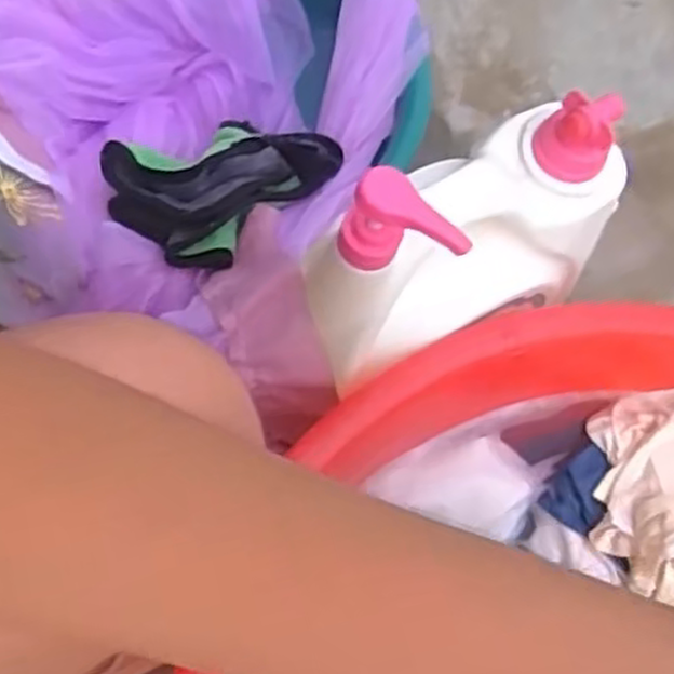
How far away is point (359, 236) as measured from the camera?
474 millimetres

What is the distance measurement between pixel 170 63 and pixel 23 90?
0.480 ft

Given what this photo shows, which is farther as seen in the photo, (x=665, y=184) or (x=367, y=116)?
(x=665, y=184)

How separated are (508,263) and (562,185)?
0.195 feet

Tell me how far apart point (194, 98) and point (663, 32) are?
49.2 cm

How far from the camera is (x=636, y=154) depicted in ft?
2.90

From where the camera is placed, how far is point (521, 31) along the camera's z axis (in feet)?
3.02

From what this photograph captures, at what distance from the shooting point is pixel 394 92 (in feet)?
2.31

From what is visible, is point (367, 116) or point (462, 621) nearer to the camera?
point (462, 621)

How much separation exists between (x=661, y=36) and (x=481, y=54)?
0.18 meters

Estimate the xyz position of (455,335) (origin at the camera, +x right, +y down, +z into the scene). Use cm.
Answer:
(7.6, 0.0, 57.4)

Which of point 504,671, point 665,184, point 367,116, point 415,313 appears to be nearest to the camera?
point 504,671

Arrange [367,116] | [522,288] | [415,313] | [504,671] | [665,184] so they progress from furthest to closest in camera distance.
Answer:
[665,184] > [367,116] > [522,288] > [415,313] > [504,671]

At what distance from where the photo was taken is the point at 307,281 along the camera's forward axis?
1.786 feet

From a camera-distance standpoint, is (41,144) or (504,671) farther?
(41,144)

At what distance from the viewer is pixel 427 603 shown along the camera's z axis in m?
0.16

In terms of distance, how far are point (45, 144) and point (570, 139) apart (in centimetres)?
38.4

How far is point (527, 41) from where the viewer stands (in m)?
0.91

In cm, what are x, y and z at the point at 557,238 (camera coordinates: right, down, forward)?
(14.1, -6.3, 58.0)

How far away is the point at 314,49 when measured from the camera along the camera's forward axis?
76.9 cm

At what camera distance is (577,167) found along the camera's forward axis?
567mm

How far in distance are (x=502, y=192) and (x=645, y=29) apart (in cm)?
47.1

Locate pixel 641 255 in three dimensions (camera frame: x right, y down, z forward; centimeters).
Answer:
(27.9, -7.3, 83.9)
